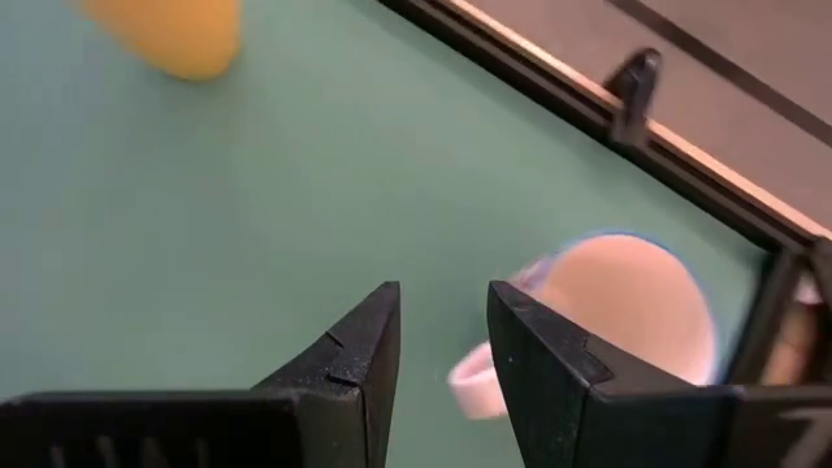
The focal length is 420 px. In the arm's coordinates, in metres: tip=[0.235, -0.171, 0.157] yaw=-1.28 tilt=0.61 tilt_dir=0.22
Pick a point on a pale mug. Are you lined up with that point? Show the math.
Pale mug: pixel (624, 323)
Spot straight below the gripper: (418, 326)
Error right in the picture ~ 0.094 m
Error up in the picture ~ -0.001 m
Picture right, in the arm's axes = (cos(yaw), sin(yaw)) = (cos(-1.28), sin(-1.28)) = (0.287, -0.958)
Picture up, in the arm's axes = (-sin(yaw), cos(yaw)) = (0.958, 0.287)
Move = error right * picture right + error up * picture up = 0.094 * (0.287, -0.958) + (-0.001) * (0.958, 0.287) = (0.026, -0.090) m
Goal = tip + move = (0.235, -0.171) + (0.026, -0.090) = (0.261, -0.261) m
Distance to move = sqrt(0.026**2 + (-0.090)**2) = 0.094 m
Lined up (within 0.02 m)? 0.094 >= 0.02, so no
